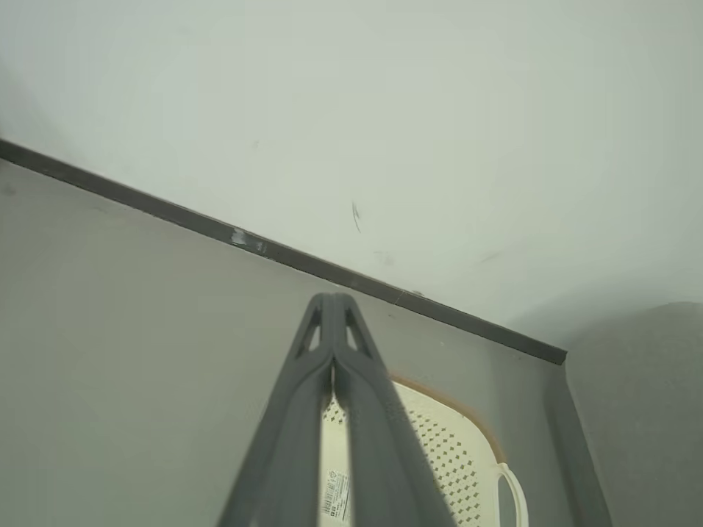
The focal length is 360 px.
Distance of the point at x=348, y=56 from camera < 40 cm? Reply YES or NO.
NO.

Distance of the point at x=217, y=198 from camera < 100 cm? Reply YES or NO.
YES.

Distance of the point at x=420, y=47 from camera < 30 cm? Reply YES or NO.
NO.

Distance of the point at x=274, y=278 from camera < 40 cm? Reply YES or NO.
NO.

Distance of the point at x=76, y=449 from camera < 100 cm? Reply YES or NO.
YES.

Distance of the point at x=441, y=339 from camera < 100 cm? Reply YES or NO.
YES.

